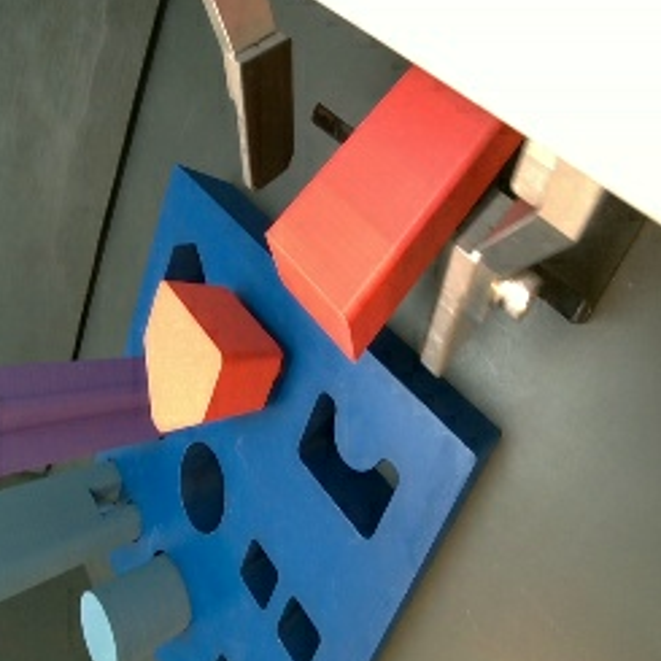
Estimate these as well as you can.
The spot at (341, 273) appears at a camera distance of 13.5 cm.
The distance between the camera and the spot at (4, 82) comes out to 34.9 cm.
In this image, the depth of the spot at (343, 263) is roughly 13.7 cm.
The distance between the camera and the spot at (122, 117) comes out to 37.6 cm.
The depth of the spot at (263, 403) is 21.9 cm.
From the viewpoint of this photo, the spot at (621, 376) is 18.6 cm away.
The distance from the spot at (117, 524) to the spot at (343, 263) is 24.4 cm.
